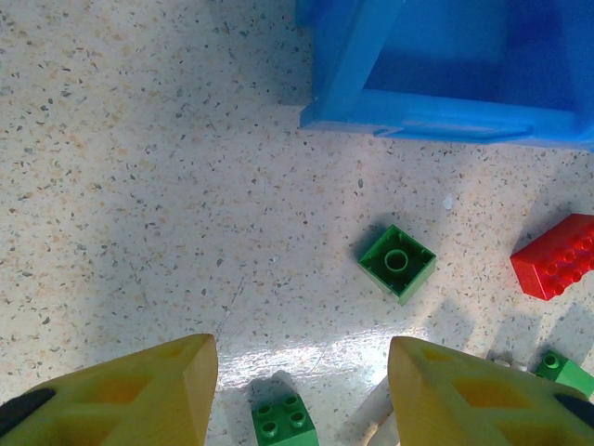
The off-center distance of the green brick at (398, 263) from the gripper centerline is 2.2 in right.
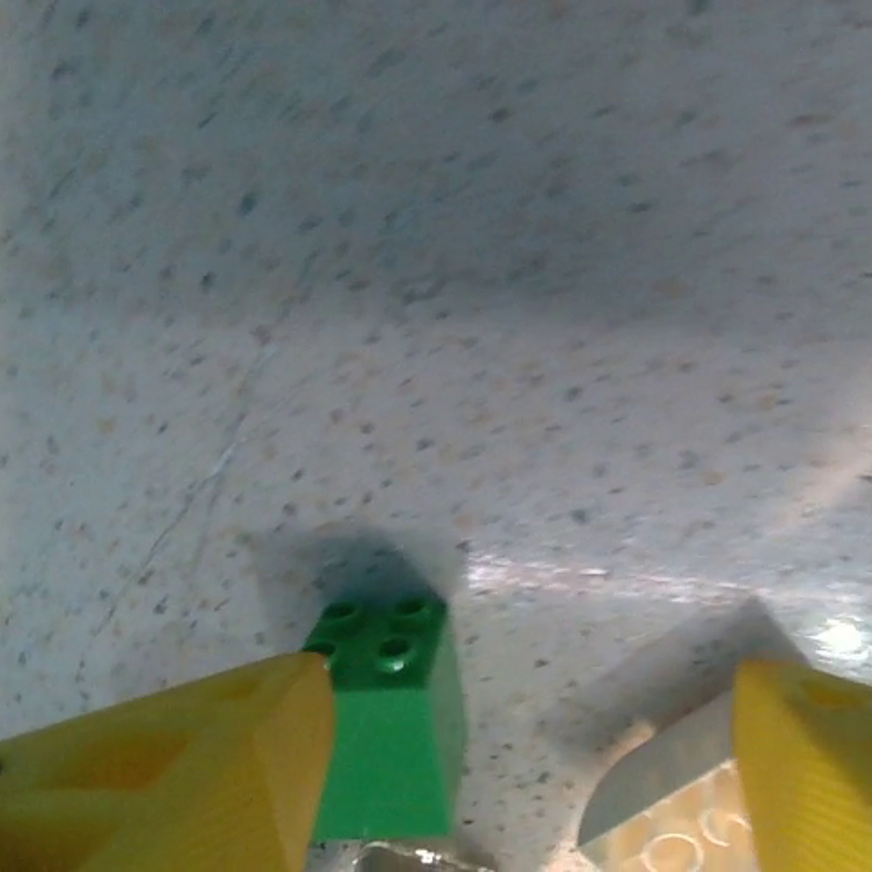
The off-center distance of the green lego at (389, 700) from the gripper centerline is 1.1 in left.
